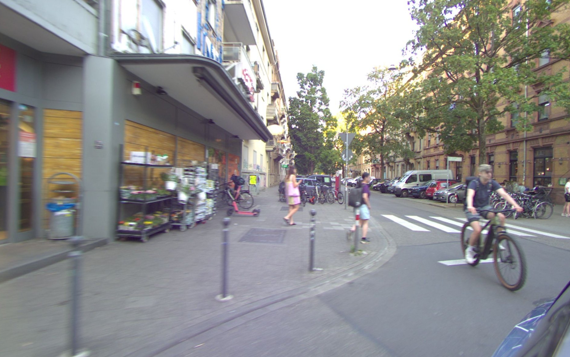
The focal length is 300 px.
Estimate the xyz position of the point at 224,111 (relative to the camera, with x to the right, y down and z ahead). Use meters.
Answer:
(-2.15, -2.30, 10.66)

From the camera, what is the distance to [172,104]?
8610 millimetres

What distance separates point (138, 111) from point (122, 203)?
6.73ft

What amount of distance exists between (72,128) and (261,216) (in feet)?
19.5

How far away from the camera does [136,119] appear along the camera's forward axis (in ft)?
22.0

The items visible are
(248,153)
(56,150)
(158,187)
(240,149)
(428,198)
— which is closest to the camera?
(56,150)

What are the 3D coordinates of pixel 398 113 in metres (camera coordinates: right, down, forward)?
(8.03, -4.42, 21.35)

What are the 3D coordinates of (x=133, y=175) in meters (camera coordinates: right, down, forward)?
(-3.37, -0.07, 6.72)

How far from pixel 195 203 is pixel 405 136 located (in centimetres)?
3844

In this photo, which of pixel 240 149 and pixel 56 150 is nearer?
pixel 56 150

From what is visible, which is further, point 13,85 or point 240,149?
point 240,149

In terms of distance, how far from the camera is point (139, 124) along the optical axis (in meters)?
6.98

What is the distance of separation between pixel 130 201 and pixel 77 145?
1.40 m

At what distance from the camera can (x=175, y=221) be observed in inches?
292

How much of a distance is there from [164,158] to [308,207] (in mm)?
7631

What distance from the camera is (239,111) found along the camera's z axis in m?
10.0

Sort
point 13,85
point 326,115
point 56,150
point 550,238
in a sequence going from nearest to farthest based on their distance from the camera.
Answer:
1. point 13,85
2. point 56,150
3. point 550,238
4. point 326,115

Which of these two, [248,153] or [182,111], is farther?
[248,153]

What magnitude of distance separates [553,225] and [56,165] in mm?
14992

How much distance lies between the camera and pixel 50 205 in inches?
210

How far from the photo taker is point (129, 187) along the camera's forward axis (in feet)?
19.9

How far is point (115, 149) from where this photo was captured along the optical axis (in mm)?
5934

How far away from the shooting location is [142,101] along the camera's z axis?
22.9 ft
